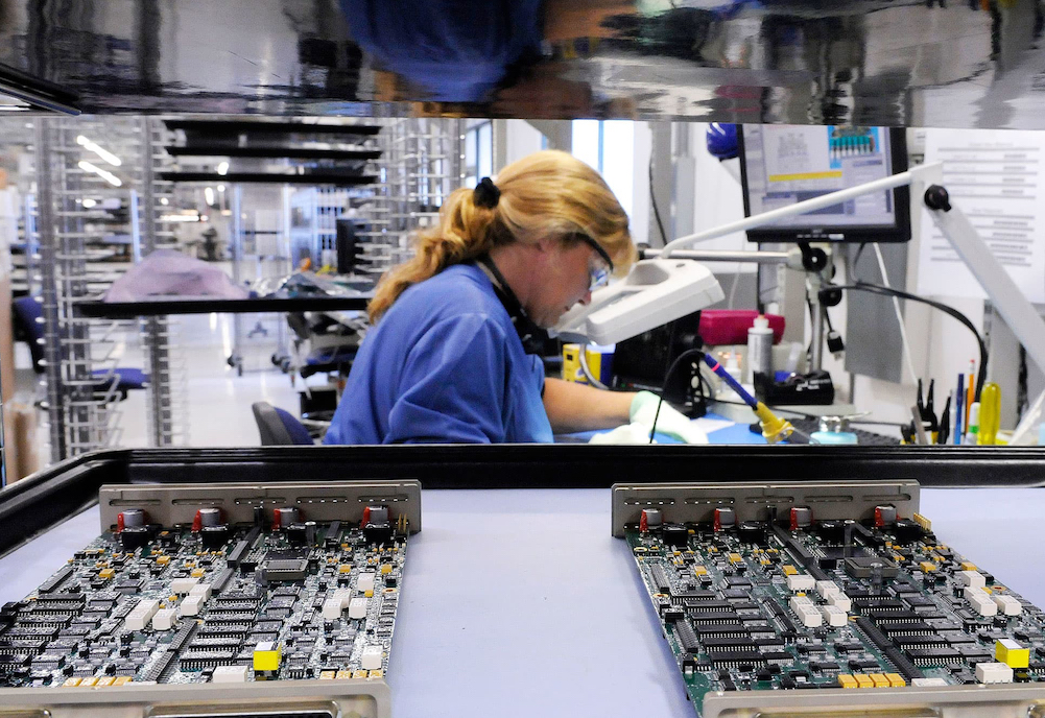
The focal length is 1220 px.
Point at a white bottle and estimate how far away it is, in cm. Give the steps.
Location: (760, 349)
Edges: (753, 384), (761, 314)
Size in the image = √((761 − 753)² + (384 − 314)²) = 70 px
True size ≈ 17.6 cm
Distance from the camera = focal length × true size / size in the image = 1220 × 17.6 / 70 = 306.7 cm
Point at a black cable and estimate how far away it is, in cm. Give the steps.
Location: (935, 305)
Edges: (827, 286), (986, 355)
Size in the image = √((986 − 827)² + (355 − 286)²) = 173 px
True size ≈ 38.1 cm
Distance from the camera = focal length × true size / size in the image = 1220 × 38.1 / 173 = 268.7 cm
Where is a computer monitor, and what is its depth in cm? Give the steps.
Location: (825, 172)
Edges: (741, 168), (908, 193)
Size in the image = √((908 − 741)² + (193 − 168)²) = 169 px
True size ≈ 41.1 cm
Distance from the camera = focal length × true size / size in the image = 1220 × 41.1 / 169 = 296.7 cm
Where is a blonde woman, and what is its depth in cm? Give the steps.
Location: (488, 313)
Edges: (394, 441), (595, 171)
Size in the image = √((595 − 394)² + (441 − 171)²) = 337 px
True size ≈ 72.3 cm
Distance from the camera = focal length × true size / size in the image = 1220 × 72.3 / 337 = 261.7 cm
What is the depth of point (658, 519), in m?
1.710
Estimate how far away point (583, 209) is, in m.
2.605
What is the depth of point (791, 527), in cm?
169.9
